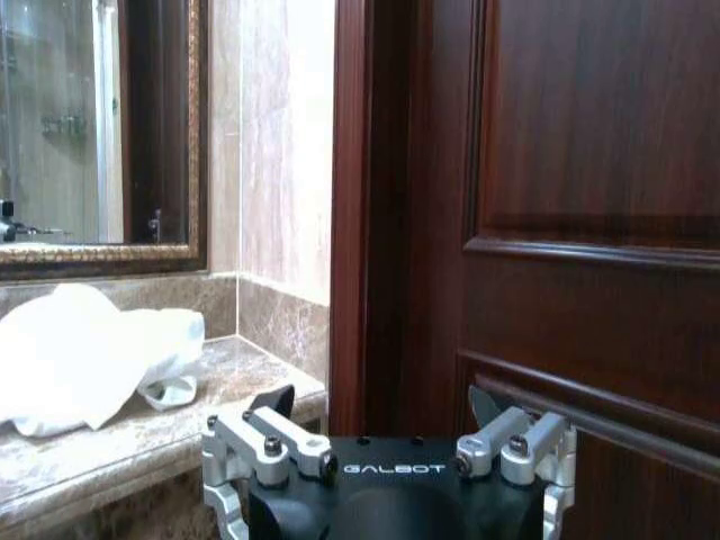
the dark wooden door at <585, 225> distance to camera (cm): 47
the spot at <84, 309> distance from lens (cm): 58
Euclidean distance the dark wooden door at <585, 225> to the spot at <349, 296> (cm): 35
the spot at <699, 65> ↔ the spot at <627, 160> distance (cm): 9
more distant of the spot at <212, 308> / the spot at <349, 296>: spot at <212, 308>
the spot at <627, 160> camera depth (cm): 44
the spot at <84, 309> distance from the spot at <549, 147> (cm): 72
